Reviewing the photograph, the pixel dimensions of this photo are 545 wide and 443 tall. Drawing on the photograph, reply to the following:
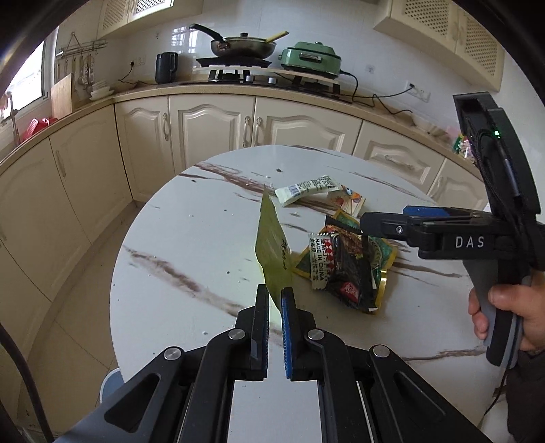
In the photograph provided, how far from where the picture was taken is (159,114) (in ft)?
2.472

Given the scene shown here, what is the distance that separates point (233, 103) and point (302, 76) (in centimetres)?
28.6

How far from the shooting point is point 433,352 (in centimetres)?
15.3

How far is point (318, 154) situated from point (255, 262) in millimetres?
317

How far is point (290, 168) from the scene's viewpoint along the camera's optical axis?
1.182 feet

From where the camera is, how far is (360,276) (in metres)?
0.187

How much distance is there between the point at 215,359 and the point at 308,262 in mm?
151

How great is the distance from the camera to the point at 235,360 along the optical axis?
73mm

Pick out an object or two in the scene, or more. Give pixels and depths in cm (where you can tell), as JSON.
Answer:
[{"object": "black snack bag", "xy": [344, 269], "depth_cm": 18.5}, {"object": "green wrapper", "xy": [273, 245]}, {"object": "white packet", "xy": [307, 191], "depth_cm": 27.7}, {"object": "round table", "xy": [191, 245], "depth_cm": 21.2}]

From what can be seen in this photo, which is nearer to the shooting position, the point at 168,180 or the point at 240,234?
the point at 240,234

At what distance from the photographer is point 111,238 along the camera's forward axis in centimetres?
102.2

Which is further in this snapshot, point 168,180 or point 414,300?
point 168,180

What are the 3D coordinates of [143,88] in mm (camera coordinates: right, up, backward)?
(-722, 844, -815)

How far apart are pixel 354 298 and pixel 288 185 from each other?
0.657 ft

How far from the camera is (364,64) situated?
82.6cm

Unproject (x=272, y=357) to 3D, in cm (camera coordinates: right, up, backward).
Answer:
(-0.1, -8.9, -14.8)

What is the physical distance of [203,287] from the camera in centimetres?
18.1

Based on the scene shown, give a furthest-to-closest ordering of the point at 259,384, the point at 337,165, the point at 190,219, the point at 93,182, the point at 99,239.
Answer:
the point at 99,239 → the point at 93,182 → the point at 337,165 → the point at 190,219 → the point at 259,384
